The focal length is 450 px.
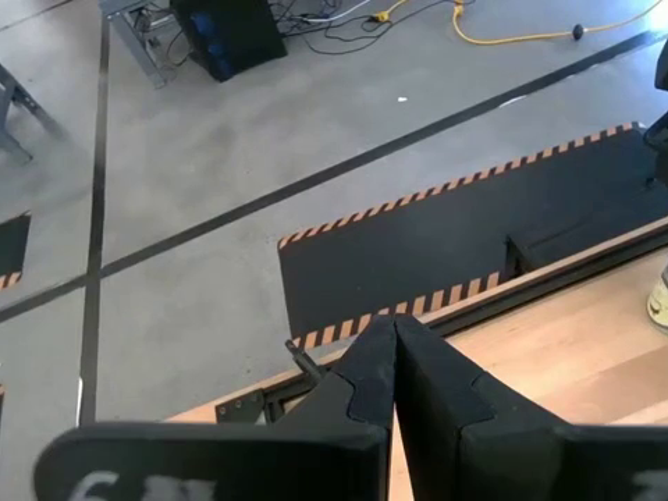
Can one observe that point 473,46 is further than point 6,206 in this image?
No

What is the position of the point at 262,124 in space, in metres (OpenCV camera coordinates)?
(-0.371, -0.655, 2.359)

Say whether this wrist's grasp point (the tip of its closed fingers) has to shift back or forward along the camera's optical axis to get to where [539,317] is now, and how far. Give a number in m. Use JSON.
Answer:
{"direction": "forward", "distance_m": 0.401}

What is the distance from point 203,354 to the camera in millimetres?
1633

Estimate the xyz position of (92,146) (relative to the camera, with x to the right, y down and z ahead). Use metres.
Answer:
(-1.415, -0.608, 2.670)

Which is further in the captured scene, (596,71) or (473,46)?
(473,46)

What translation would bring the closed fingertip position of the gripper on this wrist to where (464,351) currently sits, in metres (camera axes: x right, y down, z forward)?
(0.137, 0.096, 0.403)

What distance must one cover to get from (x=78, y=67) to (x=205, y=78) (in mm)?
1259

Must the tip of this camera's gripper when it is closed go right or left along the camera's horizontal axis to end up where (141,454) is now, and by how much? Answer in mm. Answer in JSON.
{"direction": "left", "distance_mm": 28}

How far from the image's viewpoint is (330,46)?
2.625m

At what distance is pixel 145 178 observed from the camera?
2350mm

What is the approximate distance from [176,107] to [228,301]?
148.7 centimetres

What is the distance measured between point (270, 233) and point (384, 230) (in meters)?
0.489

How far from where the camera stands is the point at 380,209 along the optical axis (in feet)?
5.908

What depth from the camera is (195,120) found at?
254.3 cm

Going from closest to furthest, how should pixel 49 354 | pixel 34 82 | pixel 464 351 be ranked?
pixel 464 351
pixel 49 354
pixel 34 82

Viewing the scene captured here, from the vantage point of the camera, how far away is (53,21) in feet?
13.029

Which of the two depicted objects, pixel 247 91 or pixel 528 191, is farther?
pixel 247 91

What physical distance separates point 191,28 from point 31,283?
1.543 meters

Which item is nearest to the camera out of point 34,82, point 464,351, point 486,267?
point 464,351

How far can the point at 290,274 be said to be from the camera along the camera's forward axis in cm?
171.9

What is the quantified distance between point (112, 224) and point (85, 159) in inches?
26.29

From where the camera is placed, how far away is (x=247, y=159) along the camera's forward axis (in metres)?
2.227

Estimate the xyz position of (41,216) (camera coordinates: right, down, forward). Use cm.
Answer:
(-154.4, -18.0, 240.1)

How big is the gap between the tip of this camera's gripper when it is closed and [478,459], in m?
0.057

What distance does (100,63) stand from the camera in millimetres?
3288

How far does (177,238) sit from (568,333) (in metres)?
1.819
